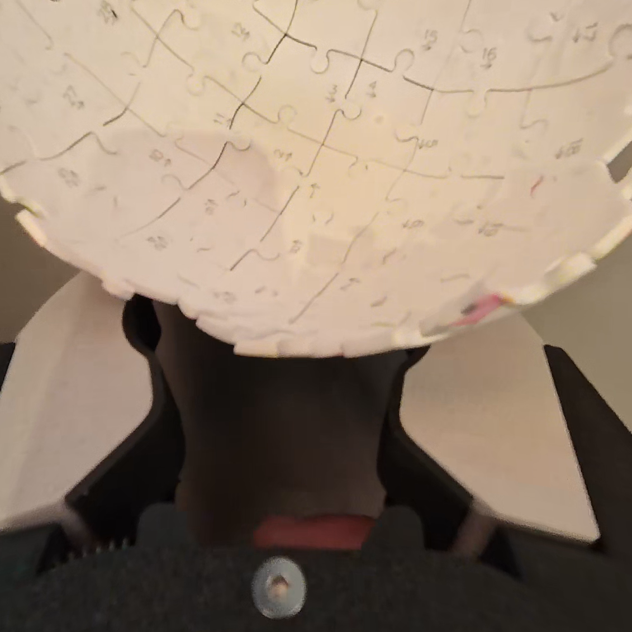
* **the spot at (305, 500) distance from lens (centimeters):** 15
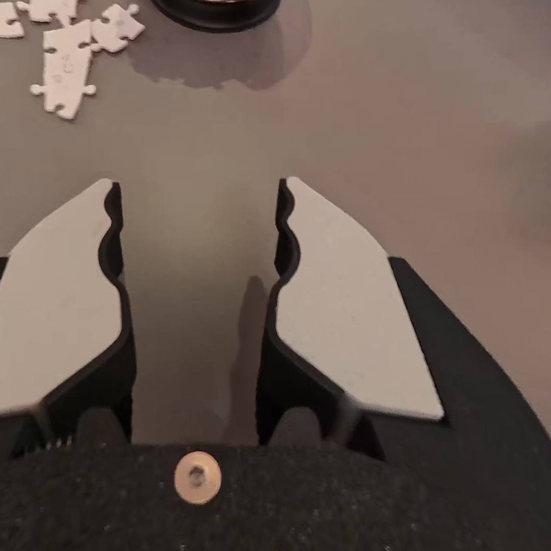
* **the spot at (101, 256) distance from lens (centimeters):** 9
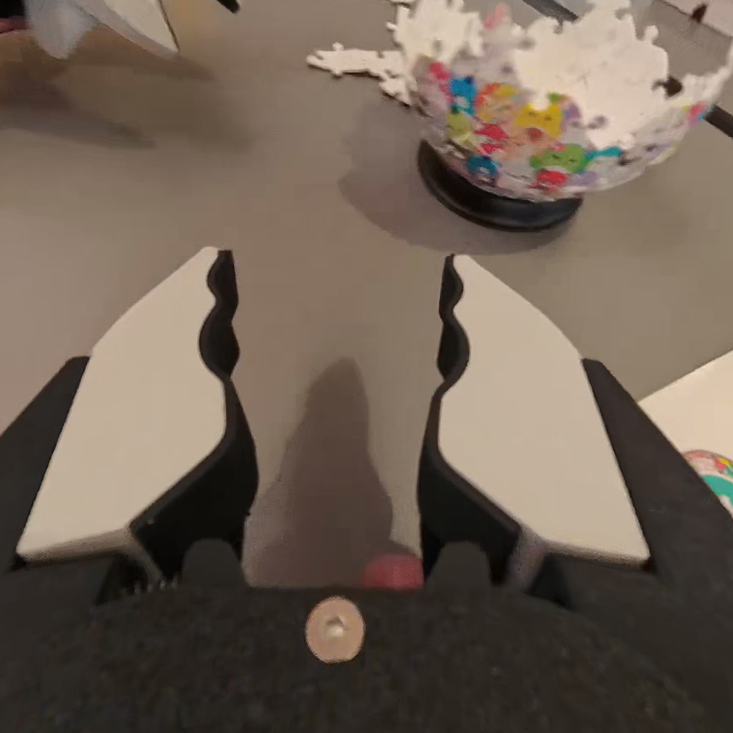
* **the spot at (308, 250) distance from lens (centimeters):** 22
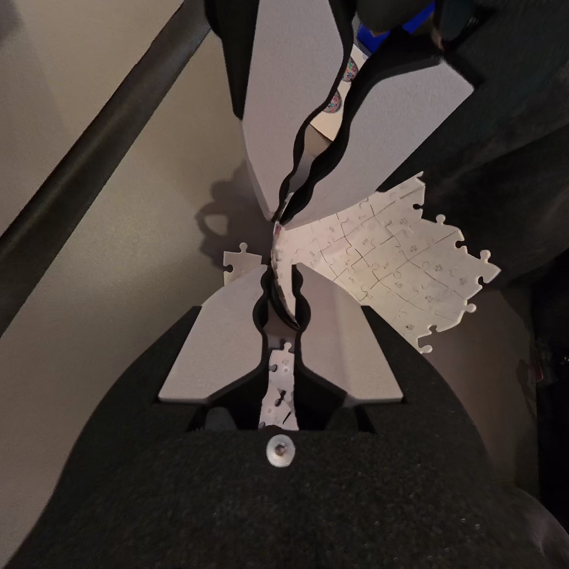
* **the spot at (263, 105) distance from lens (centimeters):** 8
